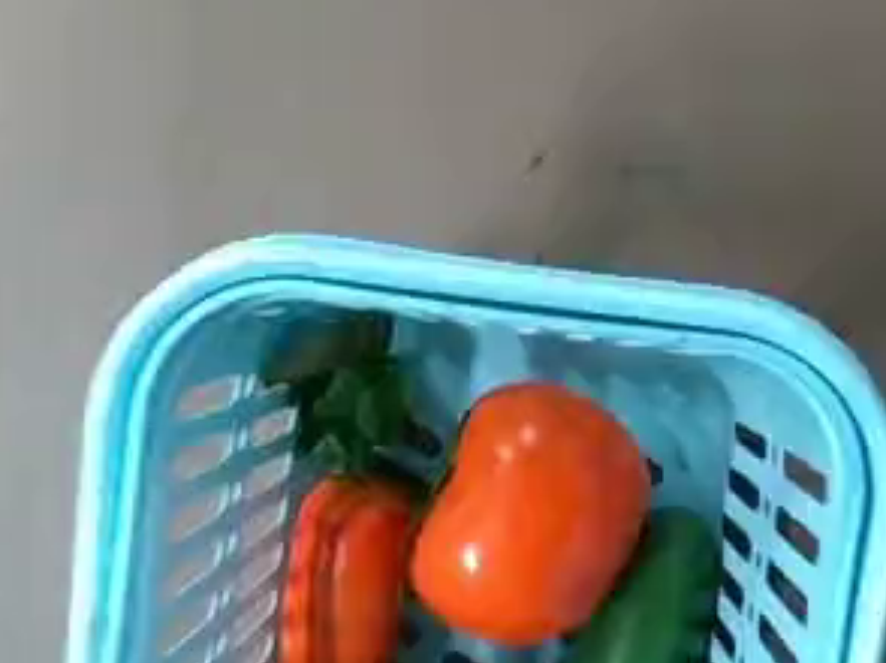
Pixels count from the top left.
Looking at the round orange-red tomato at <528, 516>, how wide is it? ~65 millimetres
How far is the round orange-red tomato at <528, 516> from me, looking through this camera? ~358 millimetres
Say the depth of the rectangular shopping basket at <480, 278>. ~275 millimetres
